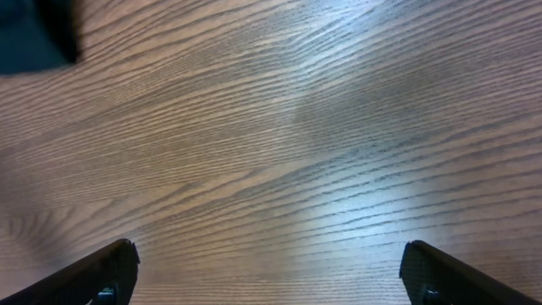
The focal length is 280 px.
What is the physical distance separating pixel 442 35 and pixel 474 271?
0.504 ft

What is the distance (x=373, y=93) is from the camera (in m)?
0.195

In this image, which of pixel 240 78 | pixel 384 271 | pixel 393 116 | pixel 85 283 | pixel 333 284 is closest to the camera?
pixel 85 283

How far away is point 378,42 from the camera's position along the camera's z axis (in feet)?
0.601

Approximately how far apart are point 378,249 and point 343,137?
0.331 feet

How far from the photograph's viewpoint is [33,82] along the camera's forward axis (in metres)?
0.289

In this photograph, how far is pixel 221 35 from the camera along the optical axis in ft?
0.698

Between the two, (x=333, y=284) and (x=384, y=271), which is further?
(x=333, y=284)

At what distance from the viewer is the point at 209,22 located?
0.212 metres

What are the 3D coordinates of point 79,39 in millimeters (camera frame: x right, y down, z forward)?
(-173, -102, 253)

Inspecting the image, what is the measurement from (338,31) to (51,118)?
30.5 cm

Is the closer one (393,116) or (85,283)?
(85,283)

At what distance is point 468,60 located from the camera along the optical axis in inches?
6.78

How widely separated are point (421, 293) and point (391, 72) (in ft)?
0.473

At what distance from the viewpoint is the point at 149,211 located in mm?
304

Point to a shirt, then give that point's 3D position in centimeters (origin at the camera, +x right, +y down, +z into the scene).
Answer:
[29,34], at (-23.1, -11.3, 26.6)

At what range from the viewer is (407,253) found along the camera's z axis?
0.093 m

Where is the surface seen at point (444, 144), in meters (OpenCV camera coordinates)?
(0.118, -0.005, 0.193)
